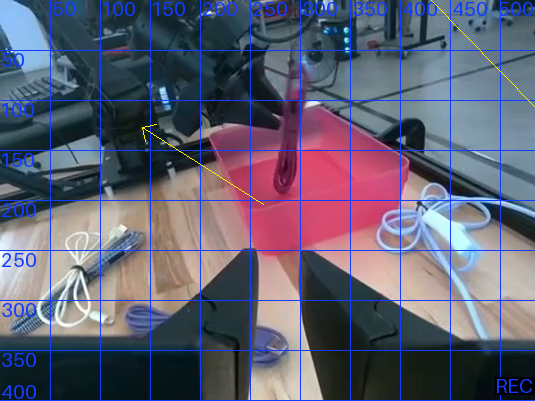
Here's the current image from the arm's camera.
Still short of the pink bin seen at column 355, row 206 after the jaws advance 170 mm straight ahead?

Yes.

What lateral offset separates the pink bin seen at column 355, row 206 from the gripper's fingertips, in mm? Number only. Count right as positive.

105

